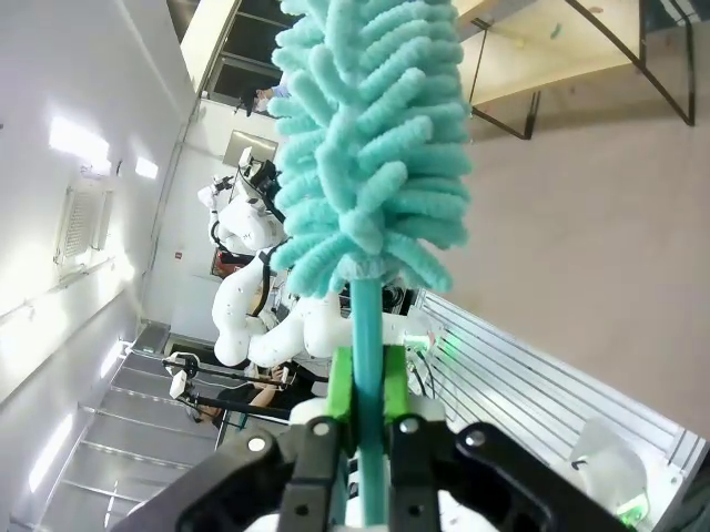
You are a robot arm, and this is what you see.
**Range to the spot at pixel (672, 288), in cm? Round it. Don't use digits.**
forty-two centimetres

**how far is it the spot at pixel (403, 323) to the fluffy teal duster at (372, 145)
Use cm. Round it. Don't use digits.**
one hundred thirteen centimetres

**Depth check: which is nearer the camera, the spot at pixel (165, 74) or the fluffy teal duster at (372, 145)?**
the fluffy teal duster at (372, 145)

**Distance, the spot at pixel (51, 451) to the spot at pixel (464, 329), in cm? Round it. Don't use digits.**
three hundred sixty centimetres

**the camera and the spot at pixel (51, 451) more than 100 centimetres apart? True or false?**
true

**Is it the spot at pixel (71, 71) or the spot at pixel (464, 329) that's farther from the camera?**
the spot at pixel (71, 71)

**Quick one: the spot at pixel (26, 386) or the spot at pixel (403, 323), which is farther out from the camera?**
the spot at pixel (26, 386)

